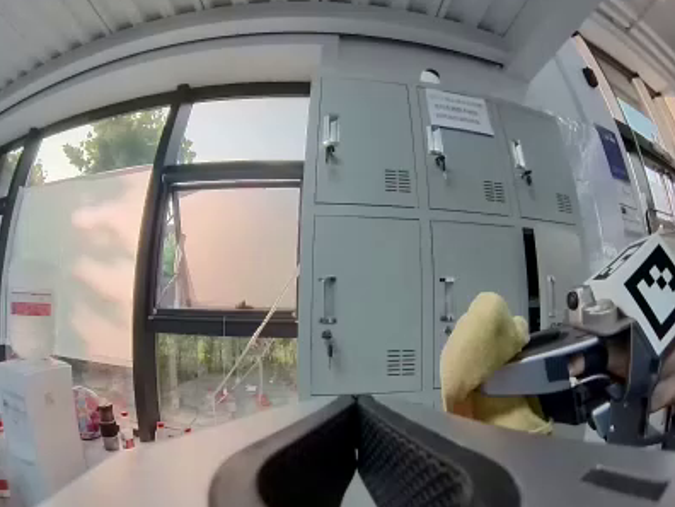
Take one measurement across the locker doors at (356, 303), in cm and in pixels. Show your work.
True size: about 25.0 cm
Opposite edges: (314, 303), (420, 303)
Apparent size = 420 - 314 = 106 px
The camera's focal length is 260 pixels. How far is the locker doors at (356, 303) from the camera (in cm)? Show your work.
Depth = focal length * true size / apparent size = 260 * 25.0 / 106 = 61.3 cm
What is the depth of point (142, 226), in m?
1.210
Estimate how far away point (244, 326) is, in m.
1.239
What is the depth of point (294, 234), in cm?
138.0
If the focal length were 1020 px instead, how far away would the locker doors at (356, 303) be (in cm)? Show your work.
Depth = focal length * true size / apparent size = 1020 * 25.0 / 106 = 240.6 cm
